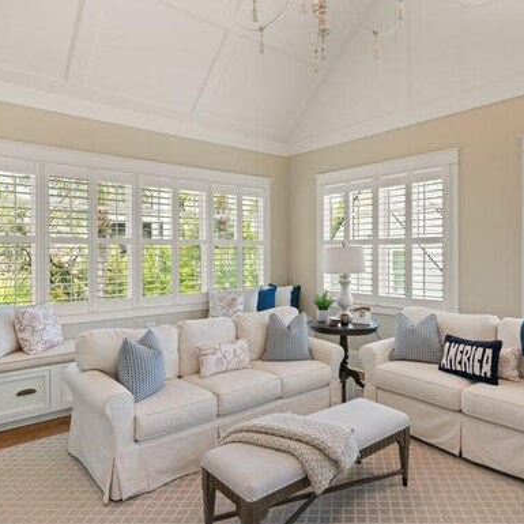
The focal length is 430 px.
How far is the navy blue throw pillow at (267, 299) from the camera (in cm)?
562.5
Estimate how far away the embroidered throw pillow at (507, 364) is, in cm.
318.4
